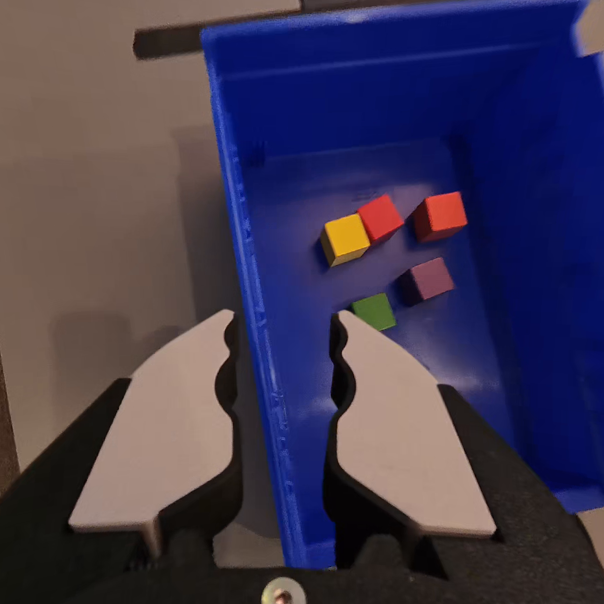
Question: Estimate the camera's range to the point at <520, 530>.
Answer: 6.0 cm.

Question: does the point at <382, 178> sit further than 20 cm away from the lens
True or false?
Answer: True.

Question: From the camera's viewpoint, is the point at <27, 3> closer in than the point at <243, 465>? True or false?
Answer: False.

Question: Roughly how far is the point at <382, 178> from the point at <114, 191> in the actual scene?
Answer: 20.5 cm.

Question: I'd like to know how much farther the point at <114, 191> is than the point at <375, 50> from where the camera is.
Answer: 5.5 cm.

